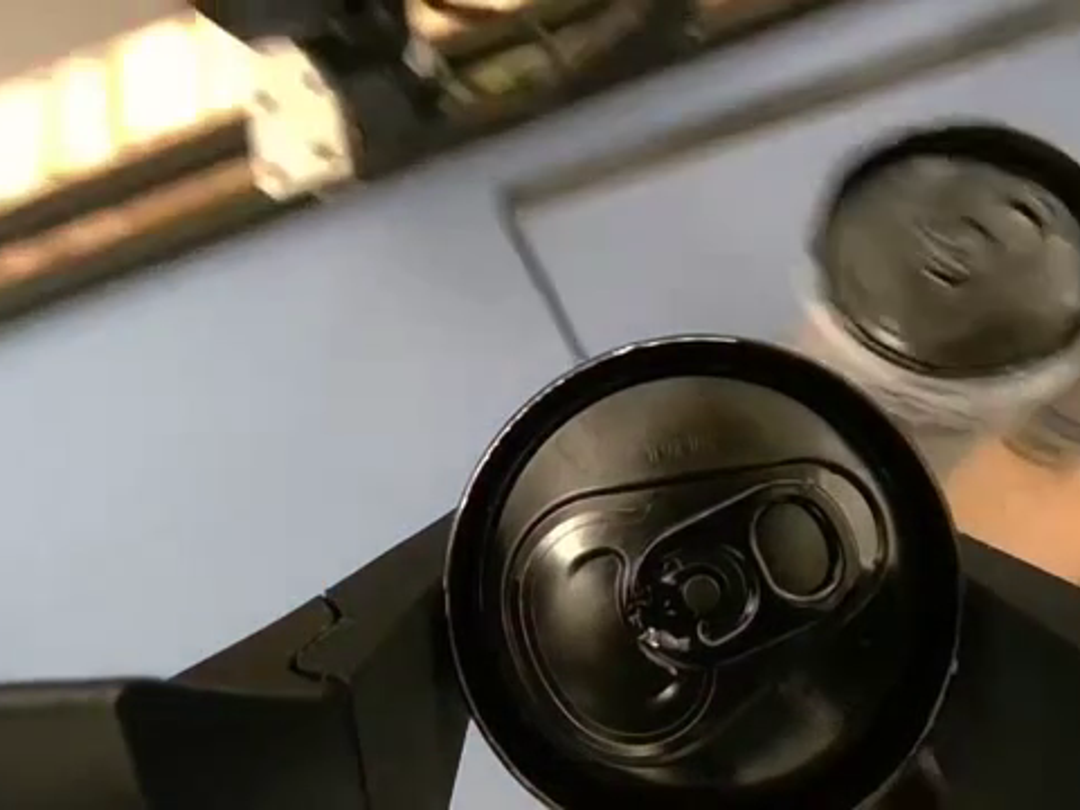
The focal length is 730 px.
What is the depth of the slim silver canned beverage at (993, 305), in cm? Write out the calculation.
Actual span ≈ 5.5 cm
Edges: (849, 173), (1075, 380)
Span in the image = sqrt((1075 - 849)^2 + (380 - 173)^2) = 306 px
Depth = focal length * actual span / span in the image = 730 * 5.5 / 306 = 13.1 cm
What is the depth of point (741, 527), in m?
0.083
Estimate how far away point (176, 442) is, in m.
0.383
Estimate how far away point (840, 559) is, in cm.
8.3
